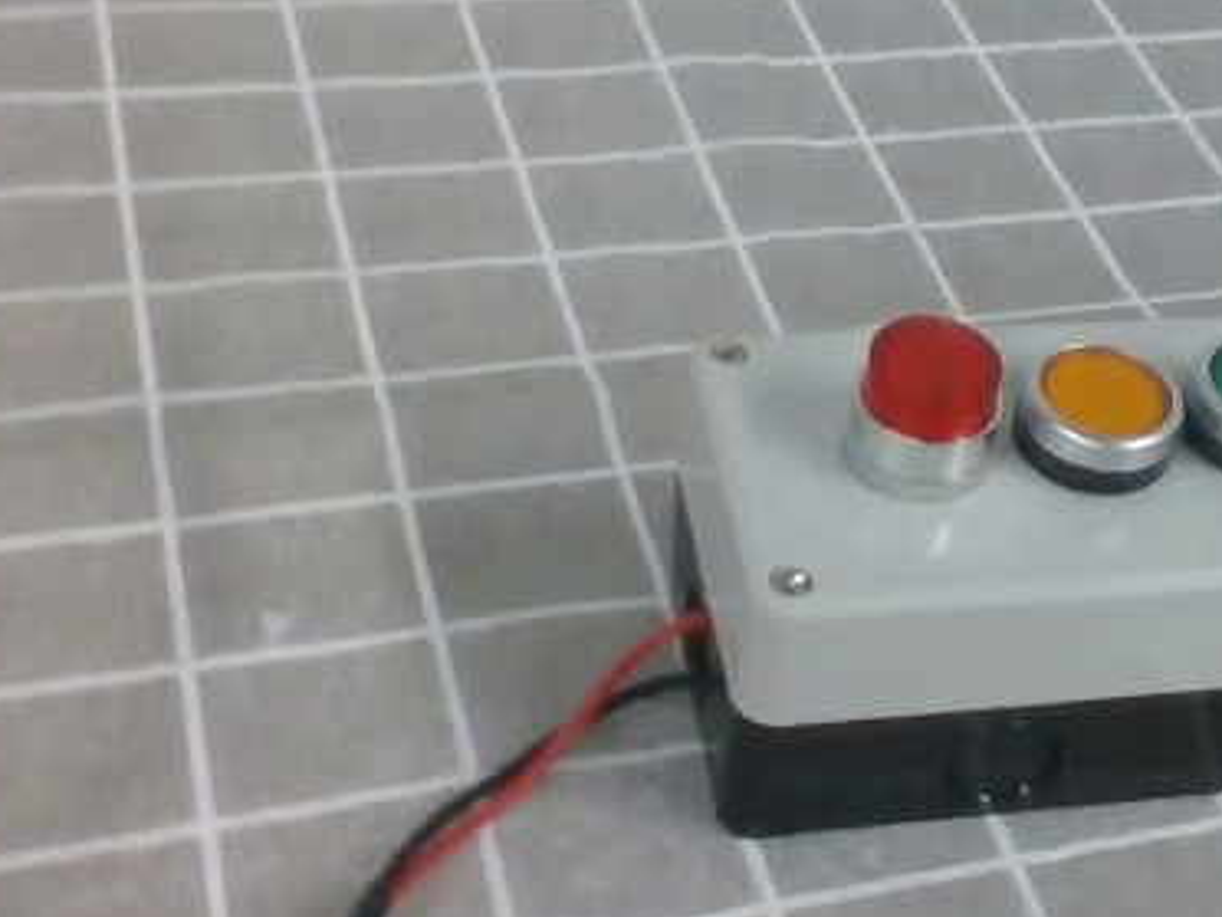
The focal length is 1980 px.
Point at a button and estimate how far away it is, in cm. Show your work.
Location: (1098, 422)
Opposite edges: (1029, 387), (1167, 456)
Size in pixels = √((1167 - 1029)² + (456 - 387)²) = 154 px
Real size ≈ 2.7 cm
Depth = focal length × real size / size in pixels = 1980 × 2.7 / 154 = 34.7 cm
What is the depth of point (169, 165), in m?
0.497
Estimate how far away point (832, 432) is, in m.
0.357
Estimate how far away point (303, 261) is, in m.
0.478
